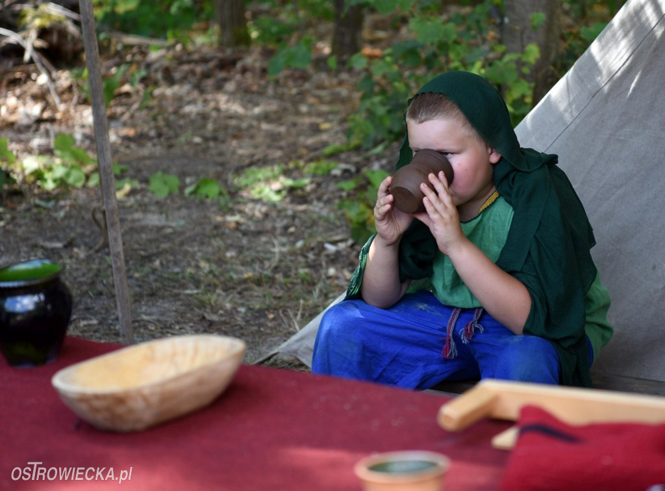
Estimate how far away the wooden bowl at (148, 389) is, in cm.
251.4
